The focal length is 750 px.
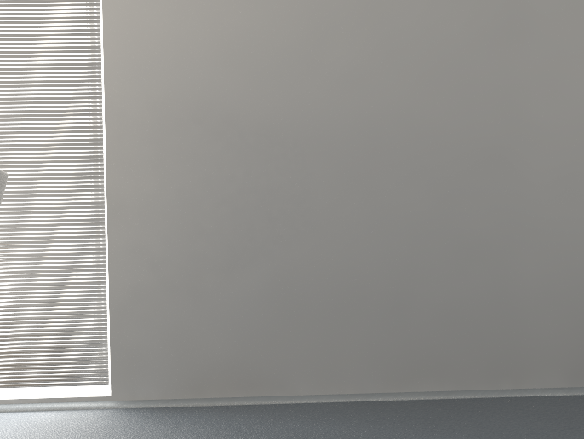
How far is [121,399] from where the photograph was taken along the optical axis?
3.55 metres

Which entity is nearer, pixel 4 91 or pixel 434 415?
pixel 434 415

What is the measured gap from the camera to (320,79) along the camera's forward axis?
355 centimetres

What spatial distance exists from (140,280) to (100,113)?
812 mm

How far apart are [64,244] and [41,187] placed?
0.29 m

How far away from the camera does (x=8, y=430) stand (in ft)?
10.5

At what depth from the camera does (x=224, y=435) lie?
10.1ft

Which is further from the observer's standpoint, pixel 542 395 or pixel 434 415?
pixel 542 395

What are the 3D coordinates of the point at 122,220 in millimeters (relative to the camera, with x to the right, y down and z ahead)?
(-794, 4, 3535)

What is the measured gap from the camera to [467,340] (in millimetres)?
3593

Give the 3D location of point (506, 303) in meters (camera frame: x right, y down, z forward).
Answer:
(1.02, 0.40, 3.60)

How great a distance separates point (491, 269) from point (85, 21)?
7.42ft

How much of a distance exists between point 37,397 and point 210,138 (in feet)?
4.78

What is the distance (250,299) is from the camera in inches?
140

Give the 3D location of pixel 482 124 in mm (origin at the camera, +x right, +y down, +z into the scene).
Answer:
(904, -453, 3579)

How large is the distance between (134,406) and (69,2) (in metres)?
1.92

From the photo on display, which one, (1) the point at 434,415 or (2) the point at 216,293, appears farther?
(2) the point at 216,293

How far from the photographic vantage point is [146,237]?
354cm

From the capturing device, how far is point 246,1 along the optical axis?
11.6 feet

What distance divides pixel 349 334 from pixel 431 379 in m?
0.45

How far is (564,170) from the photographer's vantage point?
360 centimetres
